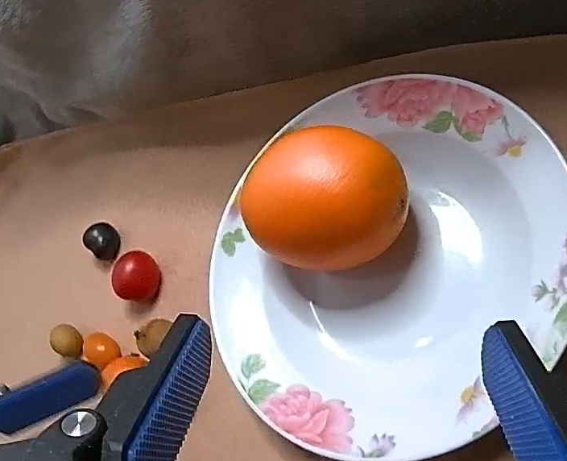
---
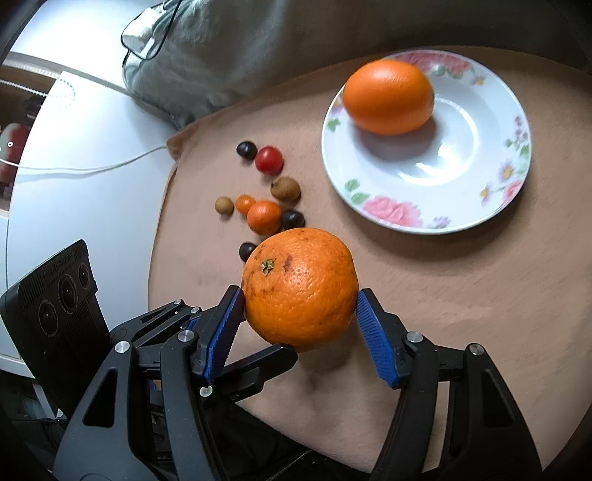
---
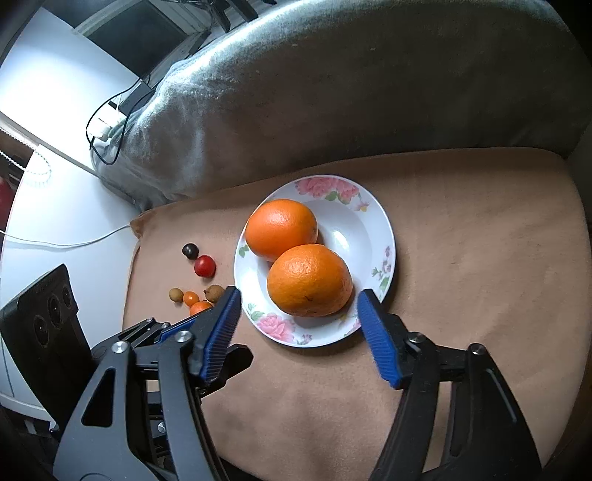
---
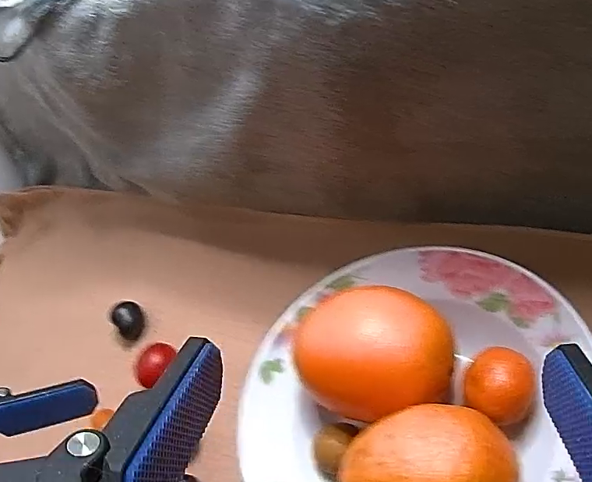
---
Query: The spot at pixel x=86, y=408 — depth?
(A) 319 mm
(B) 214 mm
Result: B
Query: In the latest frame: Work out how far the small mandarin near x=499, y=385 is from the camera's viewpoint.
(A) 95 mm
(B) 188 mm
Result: B
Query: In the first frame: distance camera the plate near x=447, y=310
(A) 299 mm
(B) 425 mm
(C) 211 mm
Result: C
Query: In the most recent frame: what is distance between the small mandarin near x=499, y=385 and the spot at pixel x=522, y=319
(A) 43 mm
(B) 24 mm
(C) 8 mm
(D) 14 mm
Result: A
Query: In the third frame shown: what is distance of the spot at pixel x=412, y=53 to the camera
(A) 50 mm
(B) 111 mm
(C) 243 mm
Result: B
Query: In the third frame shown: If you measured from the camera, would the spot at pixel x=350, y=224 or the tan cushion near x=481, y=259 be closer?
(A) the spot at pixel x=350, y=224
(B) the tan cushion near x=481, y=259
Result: B
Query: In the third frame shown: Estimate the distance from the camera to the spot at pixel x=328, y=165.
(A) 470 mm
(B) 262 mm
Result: B
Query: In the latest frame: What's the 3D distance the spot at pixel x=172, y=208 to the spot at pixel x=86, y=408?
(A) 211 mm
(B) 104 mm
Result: A
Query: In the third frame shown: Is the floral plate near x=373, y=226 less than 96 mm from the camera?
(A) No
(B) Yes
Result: A
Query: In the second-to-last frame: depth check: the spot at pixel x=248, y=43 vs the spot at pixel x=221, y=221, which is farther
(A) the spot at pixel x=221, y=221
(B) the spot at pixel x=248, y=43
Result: A
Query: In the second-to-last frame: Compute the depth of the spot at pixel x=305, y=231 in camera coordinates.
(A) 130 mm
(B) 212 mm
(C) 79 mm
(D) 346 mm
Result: B
